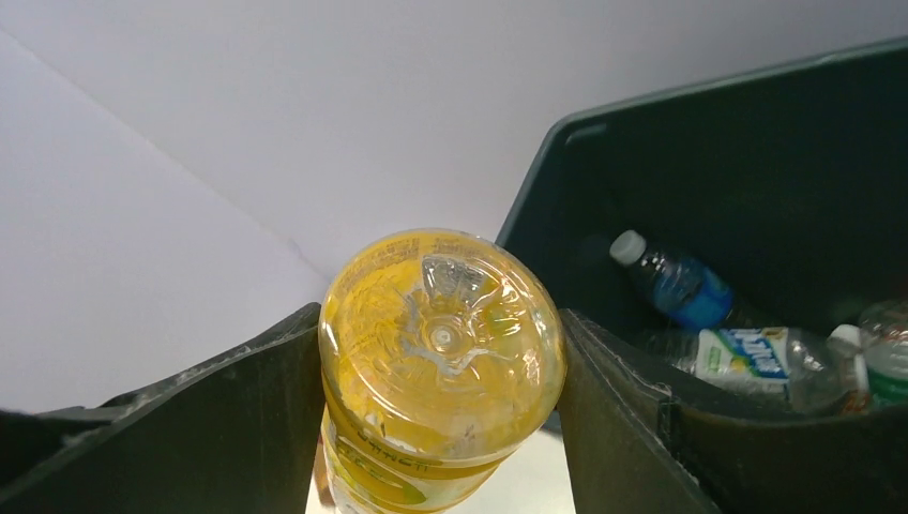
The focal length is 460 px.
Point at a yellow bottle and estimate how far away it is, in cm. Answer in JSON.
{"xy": [439, 326], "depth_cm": 11.3}
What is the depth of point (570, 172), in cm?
41.7
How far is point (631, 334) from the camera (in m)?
0.48
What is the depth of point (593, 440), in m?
0.10
